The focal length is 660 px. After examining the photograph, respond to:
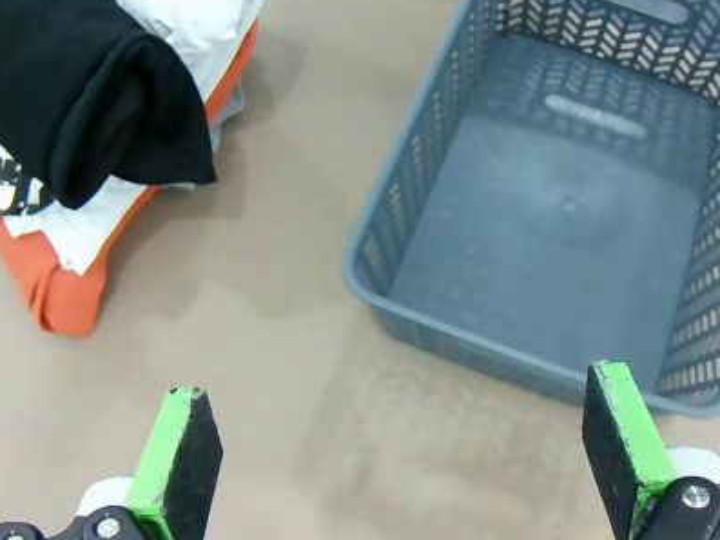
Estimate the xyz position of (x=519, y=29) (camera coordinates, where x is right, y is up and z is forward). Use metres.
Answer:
(0.132, 0.201, 0.519)

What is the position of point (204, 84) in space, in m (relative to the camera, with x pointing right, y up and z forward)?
(-0.109, 0.125, 0.434)

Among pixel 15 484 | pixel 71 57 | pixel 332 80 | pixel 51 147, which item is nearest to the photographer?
pixel 71 57

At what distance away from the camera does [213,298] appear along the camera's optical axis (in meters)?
0.482

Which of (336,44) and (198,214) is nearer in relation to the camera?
(198,214)

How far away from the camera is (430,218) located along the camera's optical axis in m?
0.481

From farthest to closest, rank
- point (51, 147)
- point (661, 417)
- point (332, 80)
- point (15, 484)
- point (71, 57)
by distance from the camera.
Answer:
point (332, 80) → point (15, 484) → point (661, 417) → point (51, 147) → point (71, 57)

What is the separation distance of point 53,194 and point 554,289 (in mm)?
358

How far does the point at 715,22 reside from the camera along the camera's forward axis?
1.355 feet

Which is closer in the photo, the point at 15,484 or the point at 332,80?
the point at 15,484

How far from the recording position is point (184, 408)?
0.430 ft

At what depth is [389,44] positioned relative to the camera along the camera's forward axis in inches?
21.23

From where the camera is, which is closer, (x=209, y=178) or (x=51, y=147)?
(x=51, y=147)

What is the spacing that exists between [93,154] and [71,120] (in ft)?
0.085

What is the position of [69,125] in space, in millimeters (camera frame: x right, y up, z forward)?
(-178, 84, 369)

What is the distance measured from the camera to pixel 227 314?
1.565 ft

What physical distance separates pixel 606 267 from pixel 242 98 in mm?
319

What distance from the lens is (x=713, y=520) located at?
0.085 m

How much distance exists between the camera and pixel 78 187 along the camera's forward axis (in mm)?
394

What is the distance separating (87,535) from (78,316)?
15.92 inches

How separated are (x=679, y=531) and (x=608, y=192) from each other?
1.398 ft

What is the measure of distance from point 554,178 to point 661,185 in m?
0.086

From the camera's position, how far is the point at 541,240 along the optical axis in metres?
0.468
